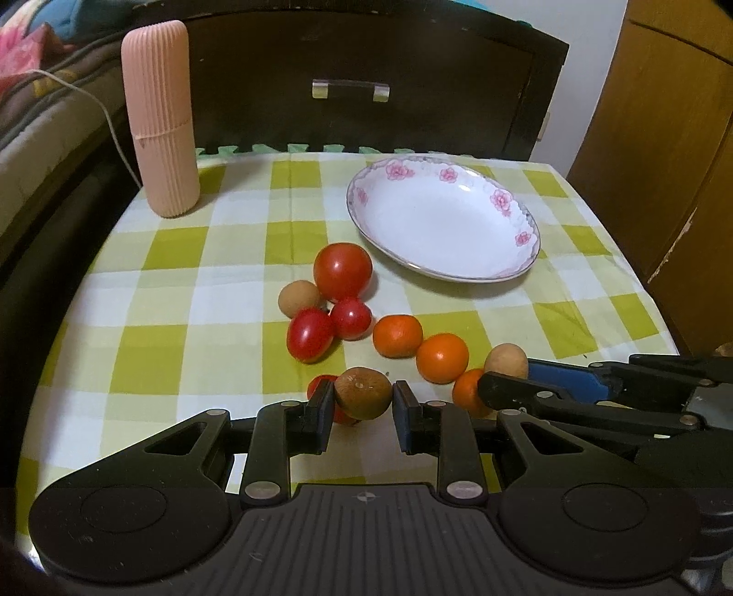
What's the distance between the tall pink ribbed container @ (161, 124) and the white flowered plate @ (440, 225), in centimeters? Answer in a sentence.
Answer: The tall pink ribbed container @ (161, 124) and the white flowered plate @ (440, 225) sit about 27.2 centimeters from each other.
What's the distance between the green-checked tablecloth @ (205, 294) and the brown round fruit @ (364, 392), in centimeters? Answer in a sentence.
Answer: The green-checked tablecloth @ (205, 294) and the brown round fruit @ (364, 392) sit about 16.6 centimeters from each other.
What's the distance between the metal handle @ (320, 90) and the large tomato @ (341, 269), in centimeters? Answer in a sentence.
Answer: The metal handle @ (320, 90) and the large tomato @ (341, 269) sit about 24.8 centimeters from each other.
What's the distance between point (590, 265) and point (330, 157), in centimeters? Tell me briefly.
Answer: Point (590, 265) and point (330, 157) sit about 33.0 centimeters from each other.
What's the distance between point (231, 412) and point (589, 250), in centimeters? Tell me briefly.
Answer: Point (231, 412) and point (589, 250) sit about 40.3 centimeters from each other.
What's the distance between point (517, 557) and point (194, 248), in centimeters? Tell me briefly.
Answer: Point (517, 557) and point (194, 248) sit about 30.6 centimeters from each other.
